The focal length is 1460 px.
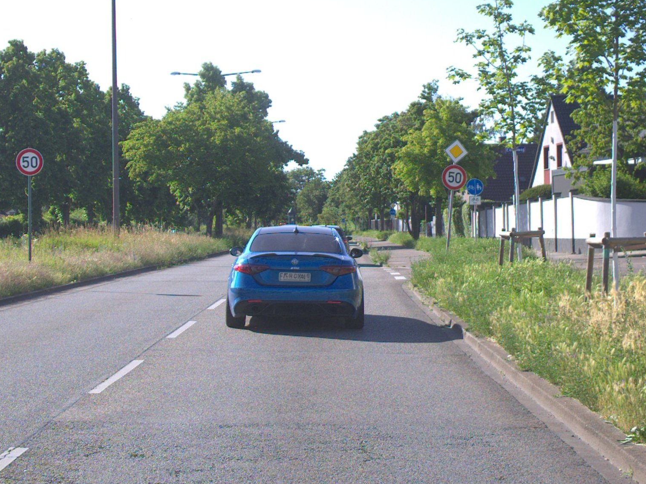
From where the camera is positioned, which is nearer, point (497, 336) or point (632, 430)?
point (632, 430)

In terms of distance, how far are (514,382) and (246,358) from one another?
10.9ft

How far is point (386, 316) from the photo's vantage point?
23110 millimetres

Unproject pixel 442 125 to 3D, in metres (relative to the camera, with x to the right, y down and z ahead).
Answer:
(5.48, -5.30, 66.73)

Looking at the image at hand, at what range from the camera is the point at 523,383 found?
1399 cm

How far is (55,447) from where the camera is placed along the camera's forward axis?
384 inches

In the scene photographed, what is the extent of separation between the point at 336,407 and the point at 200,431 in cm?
181

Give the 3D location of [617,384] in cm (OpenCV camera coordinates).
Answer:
(209, 101, 1040)

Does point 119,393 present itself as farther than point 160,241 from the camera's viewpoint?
No

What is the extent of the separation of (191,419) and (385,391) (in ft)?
8.41

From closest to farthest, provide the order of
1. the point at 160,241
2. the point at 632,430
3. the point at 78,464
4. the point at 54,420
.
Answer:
1. the point at 78,464
2. the point at 632,430
3. the point at 54,420
4. the point at 160,241

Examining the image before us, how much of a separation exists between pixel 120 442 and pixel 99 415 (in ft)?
3.96

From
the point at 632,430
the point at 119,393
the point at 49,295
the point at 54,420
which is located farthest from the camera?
the point at 49,295

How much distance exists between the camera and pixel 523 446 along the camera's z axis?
10.1m

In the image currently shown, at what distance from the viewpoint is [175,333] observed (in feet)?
62.8

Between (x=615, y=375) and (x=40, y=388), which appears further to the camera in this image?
(x=40, y=388)

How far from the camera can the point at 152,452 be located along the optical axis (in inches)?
378

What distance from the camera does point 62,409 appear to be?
11.5m

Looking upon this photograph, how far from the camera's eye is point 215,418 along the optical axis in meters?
11.0

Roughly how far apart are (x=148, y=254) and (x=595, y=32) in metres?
27.7

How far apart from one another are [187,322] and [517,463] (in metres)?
12.1

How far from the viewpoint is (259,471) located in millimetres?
8847

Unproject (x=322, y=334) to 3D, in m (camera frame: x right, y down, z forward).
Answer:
(-0.01, 1.21, 19.27)
